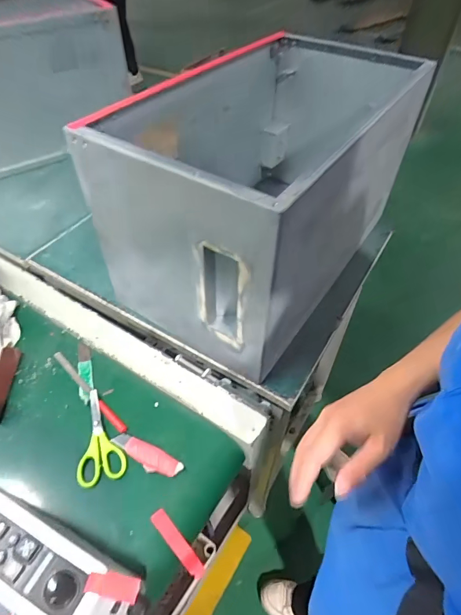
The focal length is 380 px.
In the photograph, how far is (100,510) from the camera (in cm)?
46.0

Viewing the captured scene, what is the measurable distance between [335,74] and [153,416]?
794 millimetres

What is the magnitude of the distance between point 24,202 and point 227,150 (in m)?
0.537

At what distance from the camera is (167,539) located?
0.446 meters

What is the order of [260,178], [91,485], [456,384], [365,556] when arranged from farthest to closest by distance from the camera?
[260,178]
[91,485]
[365,556]
[456,384]

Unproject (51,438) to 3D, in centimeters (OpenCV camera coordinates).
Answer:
(-24.8, 18.2, 52.6)

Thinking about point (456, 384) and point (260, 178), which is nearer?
point (456, 384)

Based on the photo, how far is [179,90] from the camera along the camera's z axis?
57.5 cm

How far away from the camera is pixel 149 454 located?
495mm

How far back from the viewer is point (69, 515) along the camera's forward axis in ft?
1.499

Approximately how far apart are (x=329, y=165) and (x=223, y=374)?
13.94 inches

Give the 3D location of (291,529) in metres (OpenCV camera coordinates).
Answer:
(0.175, 0.641, 1.097)

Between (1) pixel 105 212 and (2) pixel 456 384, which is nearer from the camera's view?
(2) pixel 456 384

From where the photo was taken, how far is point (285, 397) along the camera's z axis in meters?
0.566

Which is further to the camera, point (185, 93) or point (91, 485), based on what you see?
point (185, 93)

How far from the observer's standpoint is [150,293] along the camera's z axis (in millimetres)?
622

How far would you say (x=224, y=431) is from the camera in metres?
0.518

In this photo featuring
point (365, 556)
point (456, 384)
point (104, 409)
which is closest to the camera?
point (456, 384)

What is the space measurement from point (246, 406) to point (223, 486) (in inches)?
4.26

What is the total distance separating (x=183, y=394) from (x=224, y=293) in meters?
0.159

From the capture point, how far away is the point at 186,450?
0.498 m

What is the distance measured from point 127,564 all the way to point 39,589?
0.145m

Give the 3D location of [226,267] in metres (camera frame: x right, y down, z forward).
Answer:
(-0.006, -0.053, 0.506)
